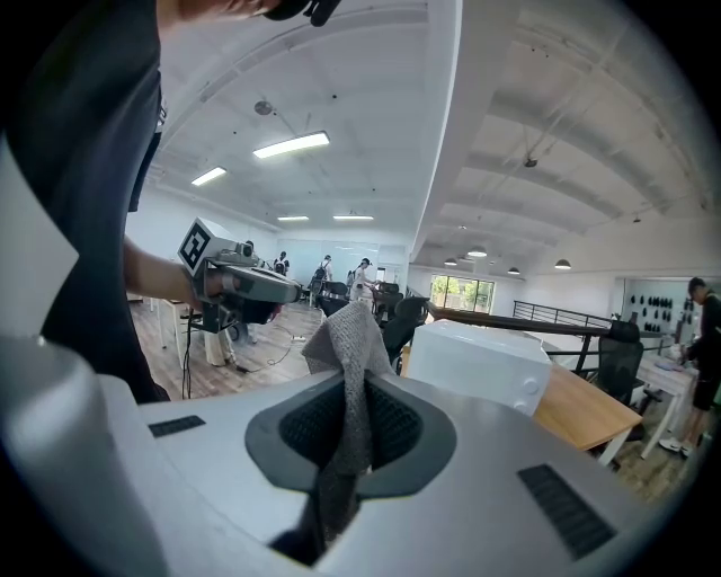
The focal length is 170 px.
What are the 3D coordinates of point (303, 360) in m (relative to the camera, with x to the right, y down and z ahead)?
(-0.743, 0.978, 2.138)

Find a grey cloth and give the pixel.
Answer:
(349, 337)

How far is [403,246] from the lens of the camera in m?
5.530

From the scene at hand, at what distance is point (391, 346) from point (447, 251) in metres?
5.887

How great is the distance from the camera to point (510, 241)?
5.297m

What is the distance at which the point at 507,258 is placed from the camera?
18.649 ft

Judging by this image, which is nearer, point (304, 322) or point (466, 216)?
point (304, 322)

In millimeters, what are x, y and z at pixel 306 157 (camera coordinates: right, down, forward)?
(-1172, -2922, 3236)

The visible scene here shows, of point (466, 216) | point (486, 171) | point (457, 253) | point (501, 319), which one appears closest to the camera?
point (501, 319)

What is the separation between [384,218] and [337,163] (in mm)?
2498

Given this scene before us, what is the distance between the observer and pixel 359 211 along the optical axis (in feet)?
18.774

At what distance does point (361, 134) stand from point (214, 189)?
499.0 cm

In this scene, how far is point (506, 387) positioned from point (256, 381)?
2018 mm

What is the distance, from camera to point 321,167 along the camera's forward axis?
361.2 cm

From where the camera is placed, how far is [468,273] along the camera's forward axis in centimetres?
593.9

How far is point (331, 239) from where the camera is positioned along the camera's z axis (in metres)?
5.717

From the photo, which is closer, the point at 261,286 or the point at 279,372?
the point at 261,286

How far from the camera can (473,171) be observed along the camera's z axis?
282.9 cm
